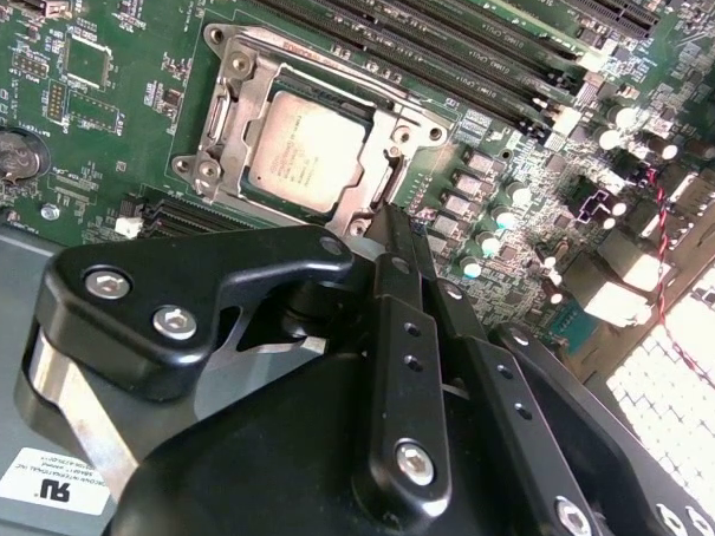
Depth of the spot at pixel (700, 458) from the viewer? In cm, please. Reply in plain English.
From the lens, the spot at pixel (700, 458) is about 16.2 centimetres away.
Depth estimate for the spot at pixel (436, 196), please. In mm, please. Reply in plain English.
From where the picture was taken, the spot at pixel (436, 196) is about 209 millimetres away.
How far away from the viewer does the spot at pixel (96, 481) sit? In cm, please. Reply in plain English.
Relative to the camera, the spot at pixel (96, 481) sits at a depth of 14.8 centimetres.
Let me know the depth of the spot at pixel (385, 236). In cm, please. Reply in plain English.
In this image, the depth of the spot at pixel (385, 236) is roughly 14.3 centimetres.
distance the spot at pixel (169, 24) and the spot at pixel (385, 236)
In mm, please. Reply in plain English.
In the real scene, the spot at pixel (169, 24) and the spot at pixel (385, 236) are separated by 121 millimetres, point to point.
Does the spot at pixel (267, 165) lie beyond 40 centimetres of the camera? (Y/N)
N
